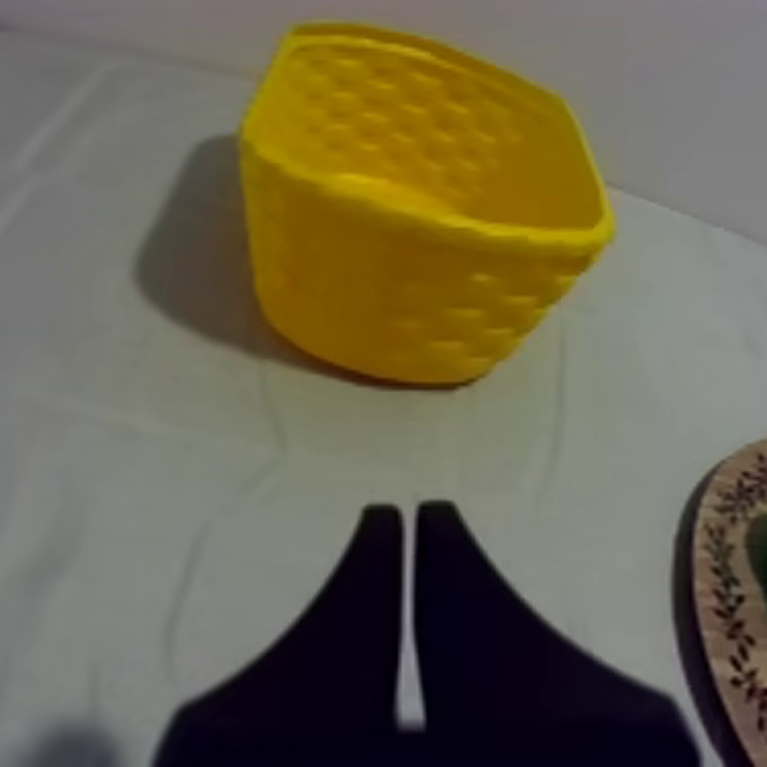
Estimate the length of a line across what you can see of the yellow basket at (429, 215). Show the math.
Real size ≈ 16.8 cm
Edge pixels: (242, 143), (571, 280)
Size in the image = √((571 − 242)² + (280 − 143)²) = 356 px
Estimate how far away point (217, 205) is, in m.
0.496
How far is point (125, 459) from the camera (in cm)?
33.2
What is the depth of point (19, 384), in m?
0.343
